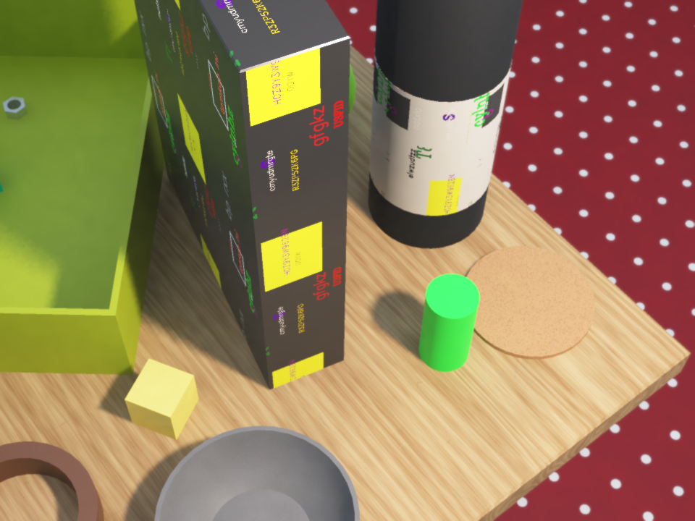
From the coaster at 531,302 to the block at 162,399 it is 26.5 cm.
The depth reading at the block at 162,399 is 69.8 cm.
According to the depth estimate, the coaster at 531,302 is 77.7 cm from the camera.
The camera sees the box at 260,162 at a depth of 55.1 cm.
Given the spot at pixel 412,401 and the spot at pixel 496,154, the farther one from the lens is the spot at pixel 496,154.
